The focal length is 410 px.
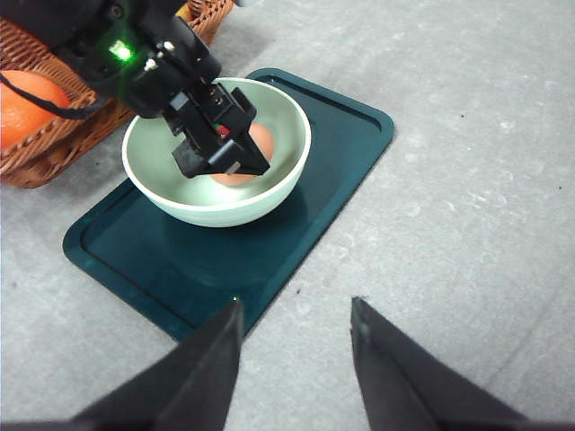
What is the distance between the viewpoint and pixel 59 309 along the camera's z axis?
11.25 inches

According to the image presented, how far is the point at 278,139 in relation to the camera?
0.330m

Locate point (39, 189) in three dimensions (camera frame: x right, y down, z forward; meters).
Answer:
(-0.218, -0.021, 0.347)

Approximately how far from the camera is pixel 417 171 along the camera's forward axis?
35.6cm

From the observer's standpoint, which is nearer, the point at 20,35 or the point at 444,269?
the point at 444,269

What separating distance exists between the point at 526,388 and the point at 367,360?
0.211m

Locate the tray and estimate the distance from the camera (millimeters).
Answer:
(341,171), 351 millimeters

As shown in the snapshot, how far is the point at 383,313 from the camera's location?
0.283 meters

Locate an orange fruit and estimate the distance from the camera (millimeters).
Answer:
(27,102), 311 millimeters

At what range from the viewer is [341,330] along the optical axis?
276 mm

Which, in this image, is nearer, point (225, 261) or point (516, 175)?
point (225, 261)

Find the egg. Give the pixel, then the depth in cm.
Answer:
[263, 137], 32.6 cm

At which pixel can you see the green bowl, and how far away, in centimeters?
(190,189), 32.7 centimeters

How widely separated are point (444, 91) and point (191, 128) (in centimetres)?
28.7

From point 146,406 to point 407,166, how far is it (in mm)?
323

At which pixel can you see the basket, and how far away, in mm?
(36, 145), 291 mm

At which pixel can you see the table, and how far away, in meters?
(467,225), 0.323 meters

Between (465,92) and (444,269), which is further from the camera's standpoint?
(465,92)

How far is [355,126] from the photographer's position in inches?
15.09

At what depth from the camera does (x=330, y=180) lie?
346mm

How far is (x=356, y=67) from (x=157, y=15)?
276 millimetres

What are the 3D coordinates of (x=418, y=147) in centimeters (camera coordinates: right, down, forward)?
(11.2, -6.1, 37.2)

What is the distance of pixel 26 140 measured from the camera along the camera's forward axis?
0.285 meters
